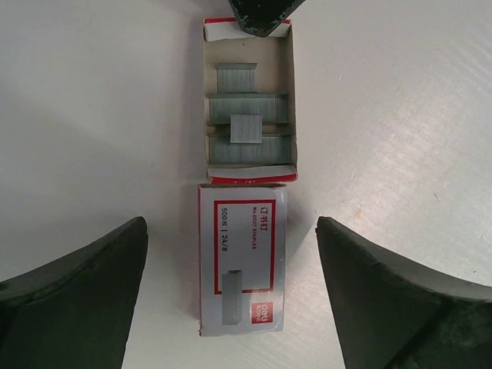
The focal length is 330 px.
Operator: Compute the lateral displacement of the box at (244, 211) from the center of the fingertips.
Robot: 5 millimeters to the right
